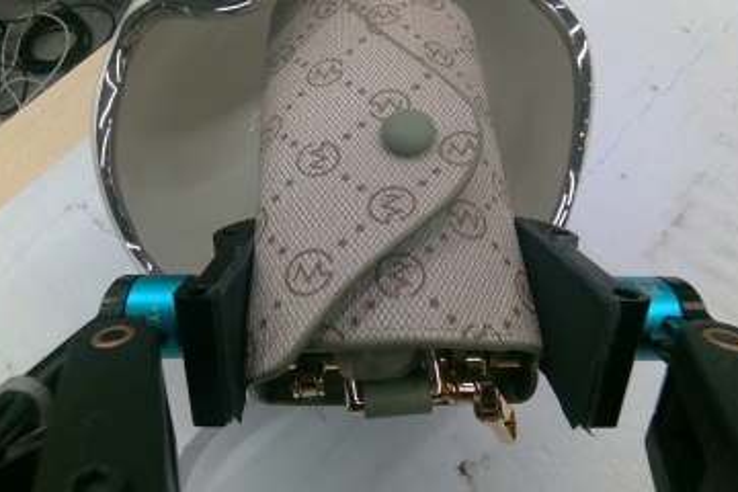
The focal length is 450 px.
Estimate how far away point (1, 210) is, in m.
0.232
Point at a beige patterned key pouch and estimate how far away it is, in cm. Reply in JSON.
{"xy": [390, 273], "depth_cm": 8.8}
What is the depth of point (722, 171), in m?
0.184
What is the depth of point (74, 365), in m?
0.062
